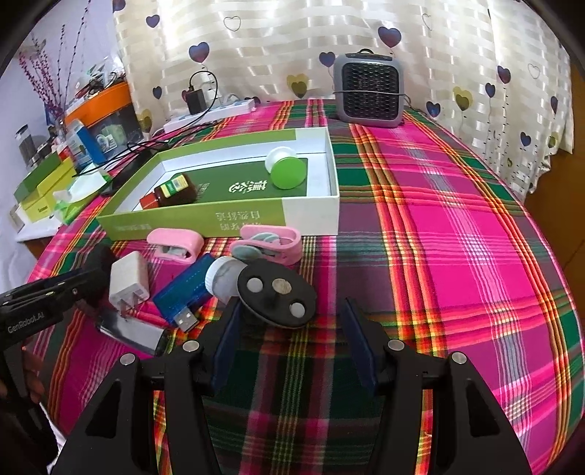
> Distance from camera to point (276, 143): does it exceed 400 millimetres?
Nope
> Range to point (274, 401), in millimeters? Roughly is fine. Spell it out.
Ninety-two millimetres
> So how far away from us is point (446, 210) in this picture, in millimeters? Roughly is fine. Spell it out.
One hundred seventy-one millimetres
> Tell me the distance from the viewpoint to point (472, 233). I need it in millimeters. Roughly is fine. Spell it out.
One hundred forty-eight millimetres
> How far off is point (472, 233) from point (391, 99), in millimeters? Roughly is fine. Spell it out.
Two hundred fifty-six millimetres
